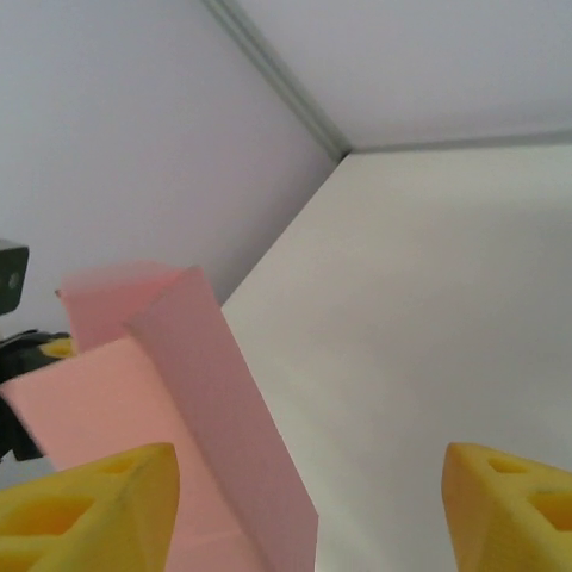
| the pink thin-card paper box near (159, 372) L/R | left |
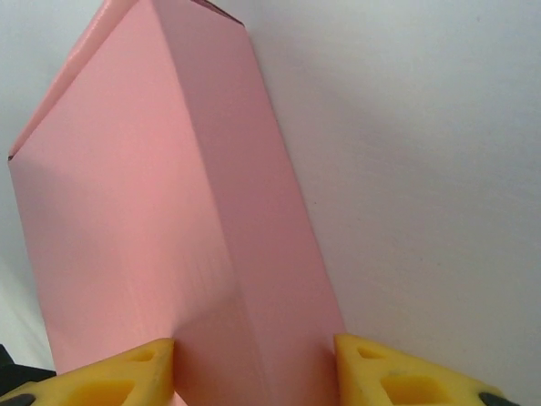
| the pink box near (168, 228) L/R | left |
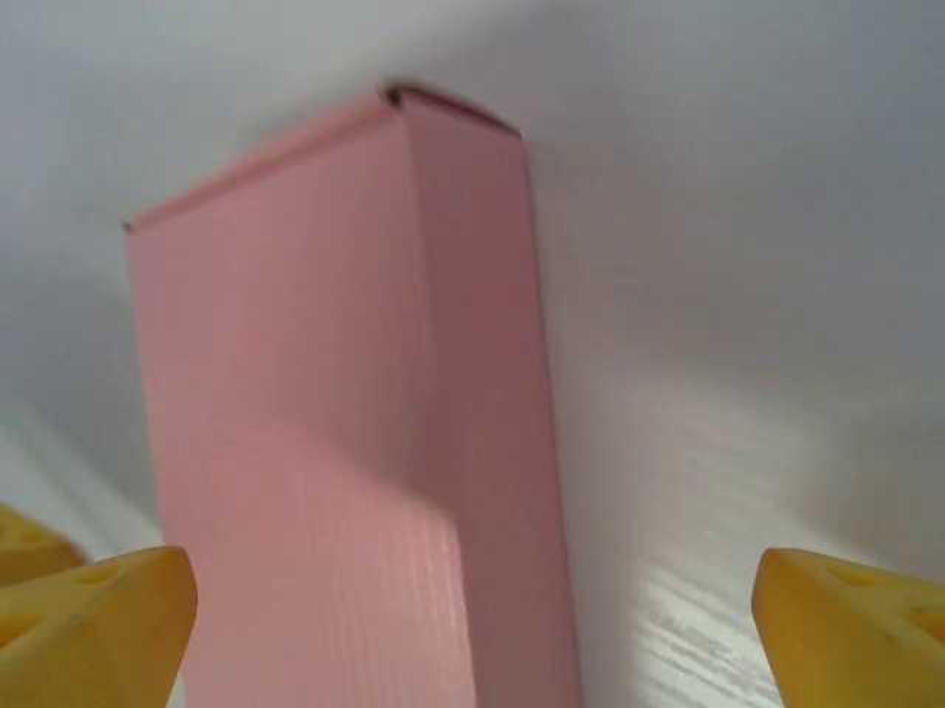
| the pink box near (340, 310) L/R | left |
